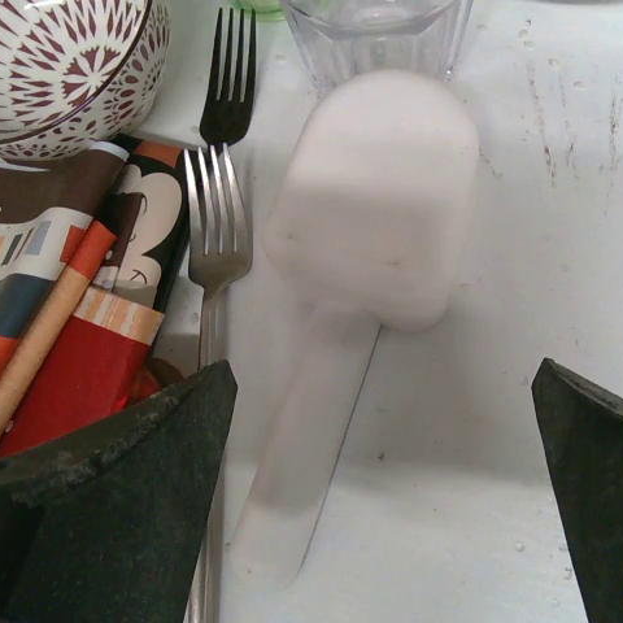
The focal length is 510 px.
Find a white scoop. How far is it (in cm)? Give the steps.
Pixel: (367, 223)
Endpoints: (277, 584), (405, 73)
Apparent size = √((405 - 277)² + (584 - 73)²) = 527 px
Physical size ≈ 17.7 cm
Distance from the camera = focal length × physical size / apparent size = 510 × 17.7 / 527 = 17.1 cm
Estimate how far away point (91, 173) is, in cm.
19.9
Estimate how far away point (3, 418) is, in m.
0.180
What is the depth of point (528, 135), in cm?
20.6
